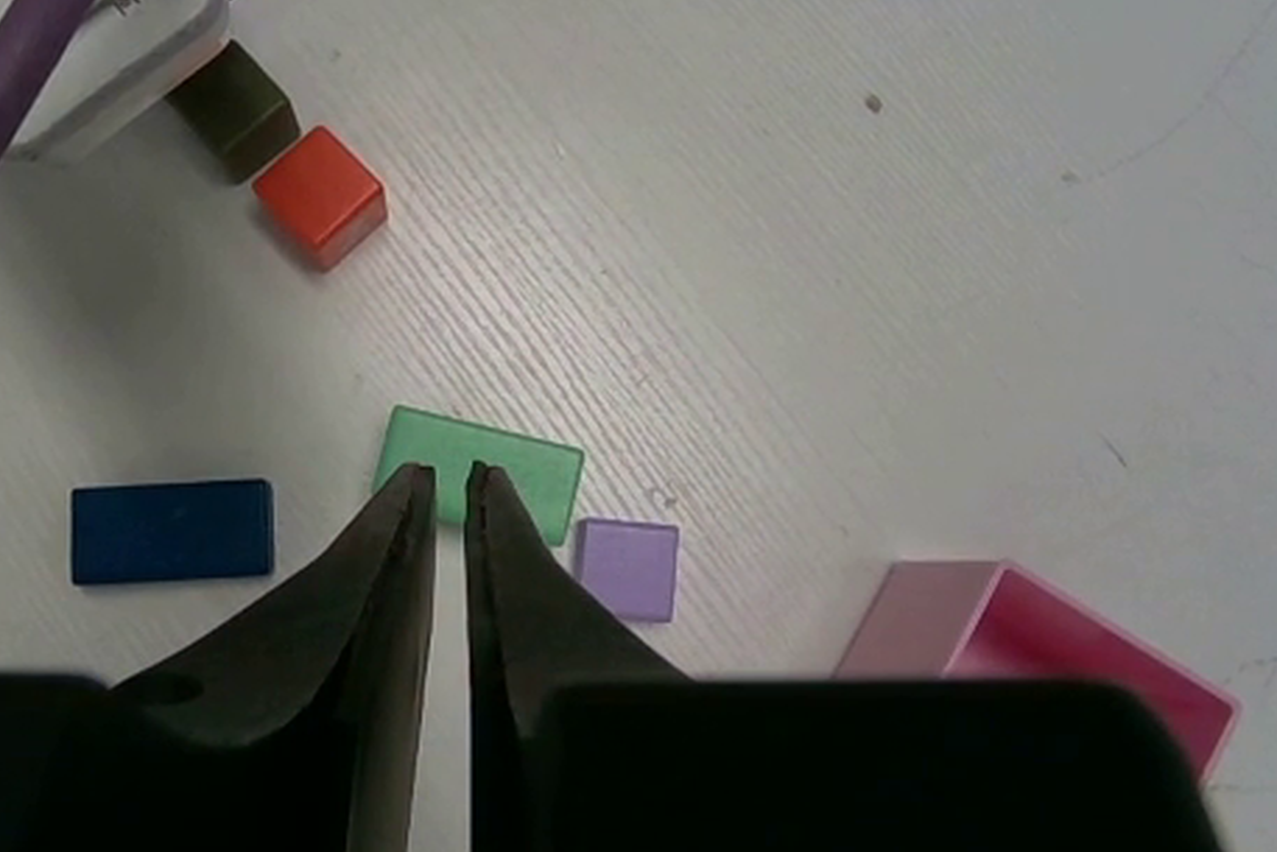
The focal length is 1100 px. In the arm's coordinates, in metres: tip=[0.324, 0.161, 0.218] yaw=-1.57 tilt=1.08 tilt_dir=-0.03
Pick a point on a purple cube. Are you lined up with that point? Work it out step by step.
Purple cube: pixel (624, 562)
Going straight down, the gripper lands at: (442, 546)
Gap right in the image ≈ 0.057 m
Gap up in the image ≈ -0.005 m
Image right, in the arm's axes = (cos(yaw), sin(yaw)) = (cos(-1.57), sin(-1.57)) = (0.001, -1.000)
Image up, in the arm's axes = (-sin(yaw), cos(yaw)) = (1.000, 0.001)
Move = gap right * image right + gap up * image up = 0.057 * (0.001, -1.000) + (-0.005) * (1.000, 0.001) = (-0.005, -0.057) m
Goal = tip + move = (0.324, 0.161) + (-0.005, -0.057) = (0.319, 0.104) m
Distance to move = sqrt((-0.005)^2 + (-0.057)^2) = 0.057 m
Lined up (within 0.02 m)? 0.057 >= 0.02, so no
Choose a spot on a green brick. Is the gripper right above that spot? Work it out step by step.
Green brick: pixel (543, 467)
Going straight down, the gripper lands at: (442, 546)
Gap right in the image ≈ 0.029 m
Gap up in the image ≈ 0.022 m
Image right, in the arm's axes = (cos(yaw), sin(yaw)) = (cos(-1.57), sin(-1.57)) = (0.001, -1.000)
Image up, in the arm's axes = (-sin(yaw), cos(yaw)) = (1.000, 0.001)
Move = gap right * image right + gap up * image up = 0.029 * (0.001, -1.000) + 0.022 * (1.000, 0.001) = (0.022, -0.029) m
Goal = tip + move = (0.324, 0.161) + (0.022, -0.029) = (0.346, 0.132) m
Distance to move = sqrt(0.022^2 + (-0.029)^2) = 0.036 m
Lined up (within 0.02 m)? 0.036 >= 0.02, so no
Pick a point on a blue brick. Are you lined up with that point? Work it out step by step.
Blue brick: pixel (208, 529)
Going straight down, the gripper lands at: (442, 546)
Gap right in the image ≈ -0.072 m
Gap up in the image ≈ 0.003 m
Image right, in the arm's axes = (cos(yaw), sin(yaw)) = (cos(-1.57), sin(-1.57)) = (0.001, -1.000)
Image up, in the arm's axes = (-sin(yaw), cos(yaw)) = (1.000, 0.001)
Move = gap right * image right + gap up * image up = -0.072 * (0.001, -1.000) + 0.003 * (1.000, 0.001) = (0.003, 0.072) m
Goal = tip + move = (0.324, 0.161) + (0.003, 0.072) = (0.327, 0.233) m
Distance to move = sqrt(0.003^2 + 0.072^2) = 0.072 m
Lined up (within 0.02 m)? 0.072 >= 0.02, so no
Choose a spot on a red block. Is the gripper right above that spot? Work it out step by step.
Red block: pixel (319, 188)
Going straight down, the gripper lands at: (442, 546)
Gap right in the image ≈ -0.040 m
Gap up in the image ≈ 0.107 m
Image right, in the arm's axes = (cos(yaw), sin(yaw)) = (cos(-1.57), sin(-1.57)) = (0.001, -1.000)
Image up, in the arm's axes = (-sin(yaw), cos(yaw)) = (1.000, 0.001)
Move = gap right * image right + gap up * image up = -0.040 * (0.001, -1.000) + 0.107 * (1.000, 0.001) = (0.107, 0.040) m
Goal = tip + move = (0.324, 0.161) + (0.107, 0.040) = (0.431, 0.201) m
Distance to move = sqrt(0.107^2 + 0.040^2) = 0.114 m
Lined up (within 0.02 m)? 0.114 >= 0.02, so no
